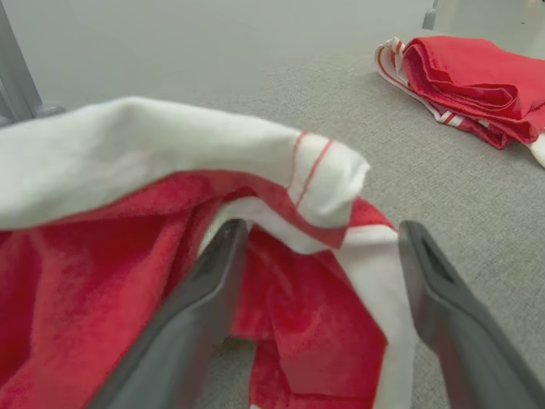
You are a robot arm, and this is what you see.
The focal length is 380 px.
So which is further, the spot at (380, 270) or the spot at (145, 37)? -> spot at (145, 37)
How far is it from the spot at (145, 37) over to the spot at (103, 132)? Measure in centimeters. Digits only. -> 60.6
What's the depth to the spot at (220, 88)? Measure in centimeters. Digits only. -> 35.6
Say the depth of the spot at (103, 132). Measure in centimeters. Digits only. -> 8.4
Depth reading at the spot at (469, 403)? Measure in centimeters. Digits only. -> 6.1
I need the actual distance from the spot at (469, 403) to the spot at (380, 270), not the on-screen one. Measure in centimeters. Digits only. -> 5.1
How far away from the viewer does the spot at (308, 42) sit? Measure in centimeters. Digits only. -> 80.1
